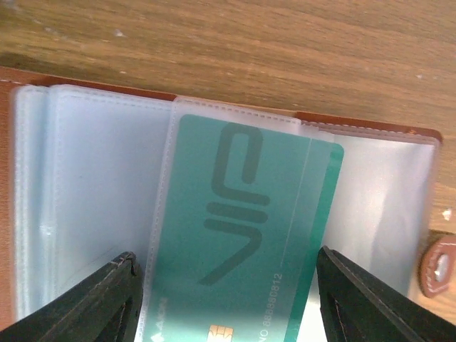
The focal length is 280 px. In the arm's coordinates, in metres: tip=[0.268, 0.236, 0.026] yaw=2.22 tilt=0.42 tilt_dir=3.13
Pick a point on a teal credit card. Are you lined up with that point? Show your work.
Teal credit card: pixel (249, 199)
Spot straight below the gripper: (230, 267)
Gap right in the picture ≈ 0.005 m
Gap up in the picture ≈ 0.025 m
Picture right, in the arm's axes = (cos(yaw), sin(yaw)) = (cos(2.22), sin(2.22)) = (-0.605, 0.797)
Picture up, in the arm's axes = (-sin(yaw), cos(yaw)) = (-0.797, -0.605)
Move = gap right × picture right + gap up × picture up = 0.005 × (-0.605, 0.797) + 0.025 × (-0.797, -0.605) = (-0.023, -0.011) m
Target = tip + move = (0.268, 0.236) + (-0.023, -0.011) = (0.245, 0.225) m
Distance to move = √((-0.023)² + (-0.011)²) = 0.025 m
Lined up (within 0.02 m)? 0.025 ≥ 0.02, so no
